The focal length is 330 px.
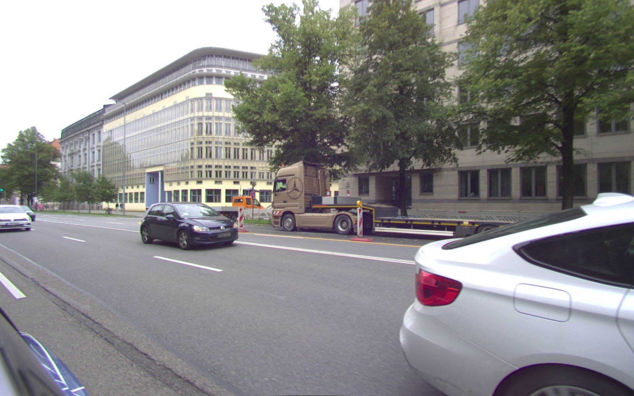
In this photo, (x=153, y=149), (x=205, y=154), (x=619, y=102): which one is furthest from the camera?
(x=153, y=149)

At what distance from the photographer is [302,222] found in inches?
687

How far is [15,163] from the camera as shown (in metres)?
74.3

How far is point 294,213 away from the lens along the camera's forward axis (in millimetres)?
17871

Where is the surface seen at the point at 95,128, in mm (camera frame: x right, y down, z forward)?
(-50442, -15537, 76630)

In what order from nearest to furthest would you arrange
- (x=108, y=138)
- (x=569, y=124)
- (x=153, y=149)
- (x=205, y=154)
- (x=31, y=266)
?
1. (x=31, y=266)
2. (x=569, y=124)
3. (x=205, y=154)
4. (x=153, y=149)
5. (x=108, y=138)

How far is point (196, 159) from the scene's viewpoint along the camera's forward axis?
4823 centimetres

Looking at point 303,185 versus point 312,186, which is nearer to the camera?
point 303,185

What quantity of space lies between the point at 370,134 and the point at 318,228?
524cm

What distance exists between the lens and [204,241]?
11.0 m

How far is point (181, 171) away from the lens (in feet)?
166

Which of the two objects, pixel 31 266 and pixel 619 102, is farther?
pixel 619 102

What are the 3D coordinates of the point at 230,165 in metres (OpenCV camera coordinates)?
(-11.97, -4.49, 48.38)

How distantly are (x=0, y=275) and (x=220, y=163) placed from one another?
41582 mm

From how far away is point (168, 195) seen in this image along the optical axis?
6118 centimetres

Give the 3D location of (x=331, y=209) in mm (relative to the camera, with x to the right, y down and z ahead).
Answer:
(938, 610, 16377)

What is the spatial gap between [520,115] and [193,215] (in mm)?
15465

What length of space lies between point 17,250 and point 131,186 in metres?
57.0

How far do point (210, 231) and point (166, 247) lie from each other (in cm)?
139

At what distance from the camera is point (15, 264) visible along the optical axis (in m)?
8.49

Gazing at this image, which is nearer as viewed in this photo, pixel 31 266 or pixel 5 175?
pixel 31 266

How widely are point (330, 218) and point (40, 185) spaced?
91581 mm

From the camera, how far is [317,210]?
1677 centimetres
